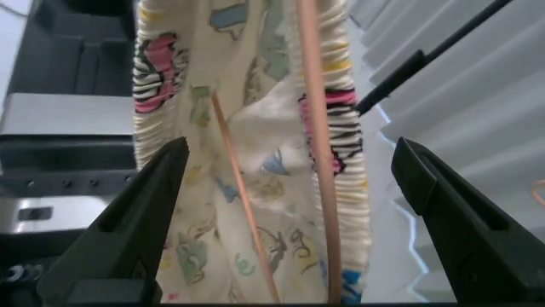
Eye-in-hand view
Prompt: If you stretched a string from point (381, 198) straight to point (399, 257), how long would it be?
Response: roughly 0.29 m

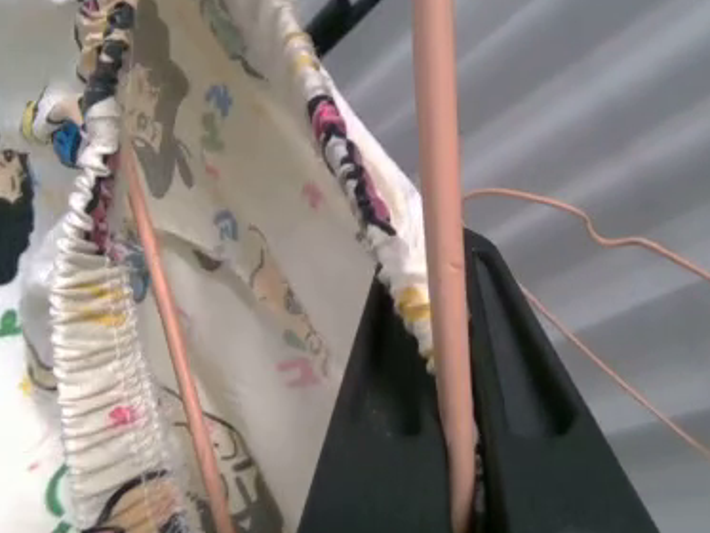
Prompt: If you stretched a string from point (655, 73) straight to point (709, 530), how long would it be?
Response: roughly 0.77 m

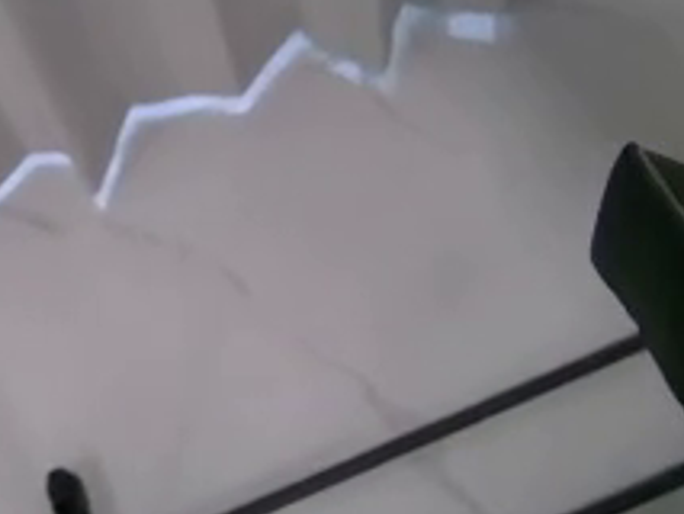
Prompt: If you stretched a string from point (618, 441) straight to point (162, 293), how long would it be?
Response: roughly 0.53 m

